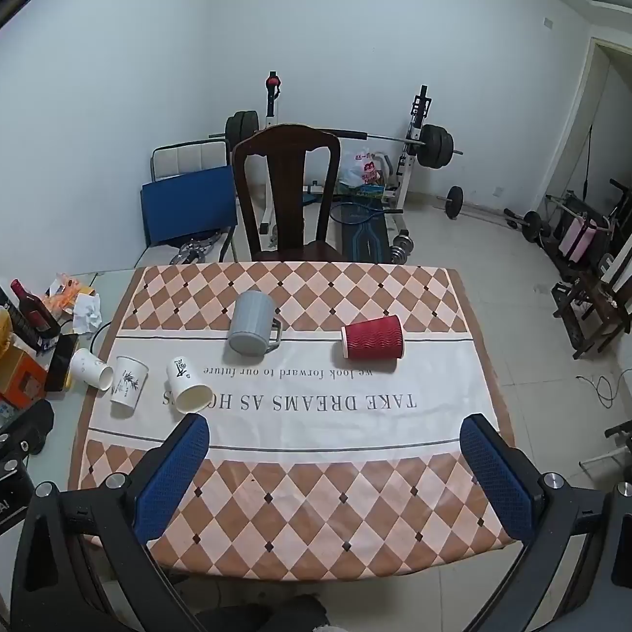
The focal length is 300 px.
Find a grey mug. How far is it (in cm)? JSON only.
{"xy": [254, 319], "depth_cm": 55.3}
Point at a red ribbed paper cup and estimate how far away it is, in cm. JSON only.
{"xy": [378, 339], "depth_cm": 56.1}
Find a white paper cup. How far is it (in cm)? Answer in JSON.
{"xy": [130, 374], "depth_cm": 47.5}
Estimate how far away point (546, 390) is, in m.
1.44
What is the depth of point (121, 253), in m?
1.03
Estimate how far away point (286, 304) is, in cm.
68.5
